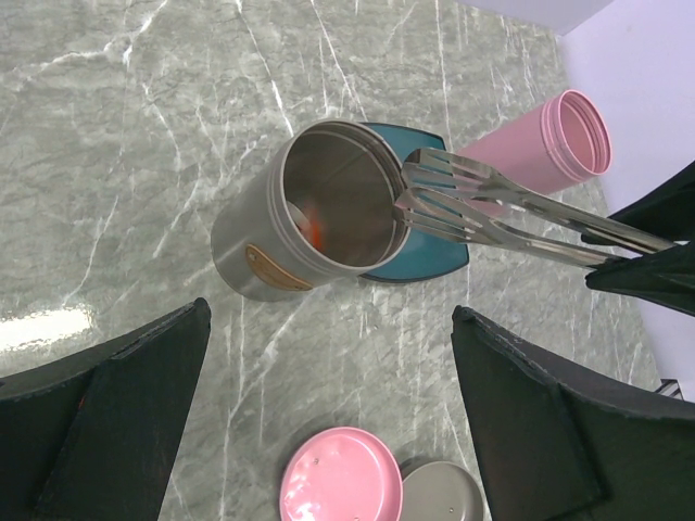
Prompt: Where does the pink container seen at column 554, row 149 sit, left or right, with respect to the gripper?
Response: Measured against the claw, the pink container seen at column 554, row 149 lies right.

Prompt: At what distance from the camera does the grey container seen at column 337, row 165 appear? A rough figure will do.
Response: The z-distance from the camera to the grey container seen at column 337, row 165 is 344 mm.

Prompt: In this picture, how far from the camera is the pink container seen at column 554, row 149? A rough figure will do.
Response: The depth of the pink container seen at column 554, row 149 is 455 mm.

